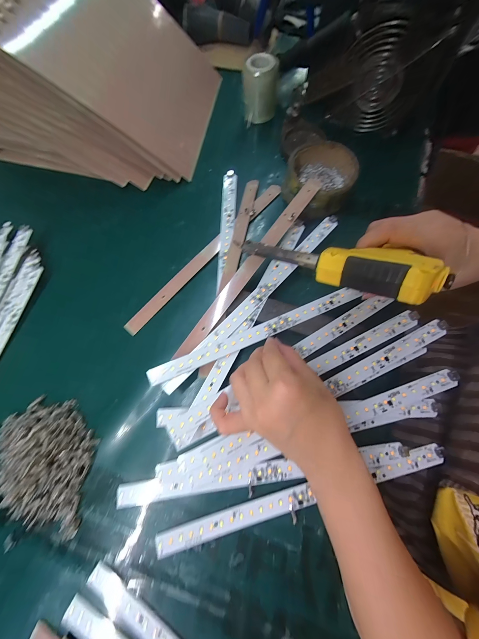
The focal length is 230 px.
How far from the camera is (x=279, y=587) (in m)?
0.21

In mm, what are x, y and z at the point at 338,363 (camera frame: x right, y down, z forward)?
(107, 47, 246)

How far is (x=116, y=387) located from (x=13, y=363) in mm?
127

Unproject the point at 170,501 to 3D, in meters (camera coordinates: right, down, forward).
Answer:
(-0.068, 0.180, 0.228)

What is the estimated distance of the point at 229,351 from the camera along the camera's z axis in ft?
0.83

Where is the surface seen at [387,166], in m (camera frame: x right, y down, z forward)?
(0.268, -0.277, 0.415)

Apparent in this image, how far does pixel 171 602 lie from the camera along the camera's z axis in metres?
0.20

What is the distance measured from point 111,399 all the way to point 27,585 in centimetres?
17.1

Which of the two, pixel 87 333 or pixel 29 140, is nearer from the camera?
pixel 87 333

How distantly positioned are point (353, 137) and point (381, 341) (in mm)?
327

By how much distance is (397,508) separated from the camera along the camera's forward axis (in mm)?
280

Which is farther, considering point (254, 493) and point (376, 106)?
point (376, 106)

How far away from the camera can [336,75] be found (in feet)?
0.98

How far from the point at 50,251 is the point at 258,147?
333 millimetres

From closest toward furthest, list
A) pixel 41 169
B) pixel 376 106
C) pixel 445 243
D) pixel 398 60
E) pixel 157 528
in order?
pixel 445 243
pixel 157 528
pixel 398 60
pixel 376 106
pixel 41 169

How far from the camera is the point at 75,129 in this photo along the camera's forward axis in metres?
0.29

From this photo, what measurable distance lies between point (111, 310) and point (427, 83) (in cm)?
49.0

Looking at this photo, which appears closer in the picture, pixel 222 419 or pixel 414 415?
pixel 222 419

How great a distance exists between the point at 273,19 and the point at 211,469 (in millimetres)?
663

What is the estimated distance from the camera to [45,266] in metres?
0.30

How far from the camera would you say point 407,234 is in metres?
0.20

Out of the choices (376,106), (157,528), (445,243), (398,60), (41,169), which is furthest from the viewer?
(41,169)

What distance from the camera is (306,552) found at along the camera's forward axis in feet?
0.71
